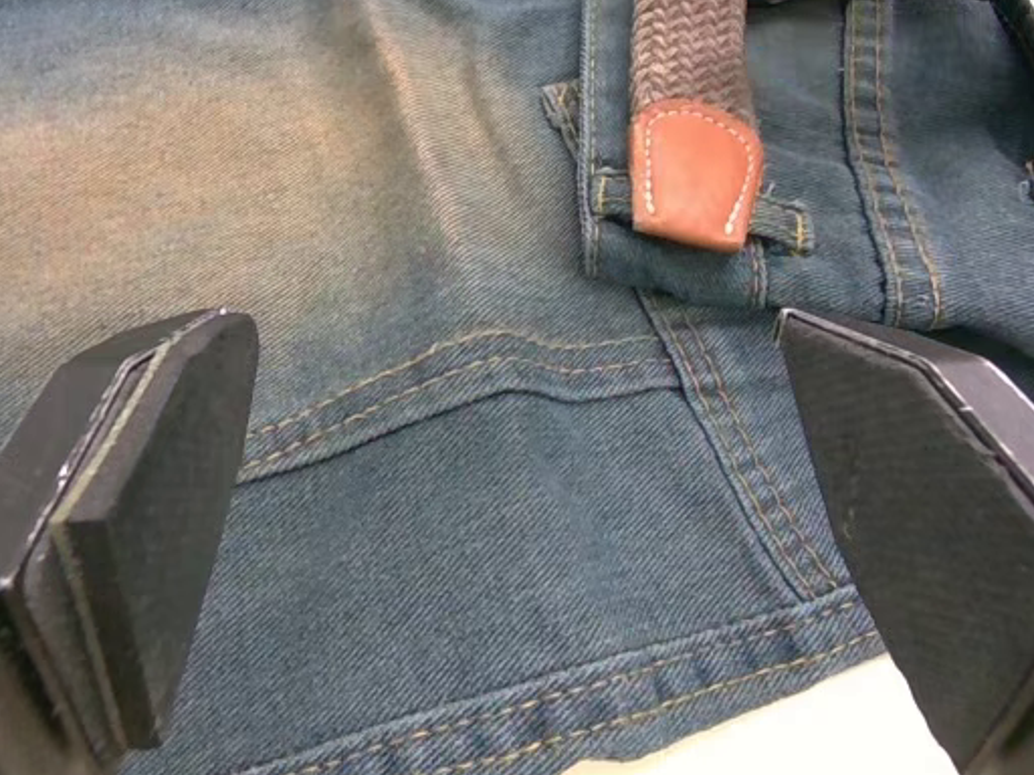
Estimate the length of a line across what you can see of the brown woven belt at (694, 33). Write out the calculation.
Physical size ≈ 2.7 cm
Endpoints: (634, 31), (741, 35)
Apparent size = √((741 - 634)² + (35 - 31)²) = 107 px
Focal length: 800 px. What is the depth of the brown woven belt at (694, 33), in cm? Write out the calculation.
Distance = focal length · physical size / apparent size = 800 · 2.7 / 107 = 20.2 cm
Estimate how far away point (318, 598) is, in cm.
14.4
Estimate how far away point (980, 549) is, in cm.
6.7
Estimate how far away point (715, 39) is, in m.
0.197
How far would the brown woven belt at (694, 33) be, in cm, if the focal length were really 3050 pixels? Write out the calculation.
Distance = focal length · physical size / apparent size = 3050 · 2.7 / 107 = 77.0 cm
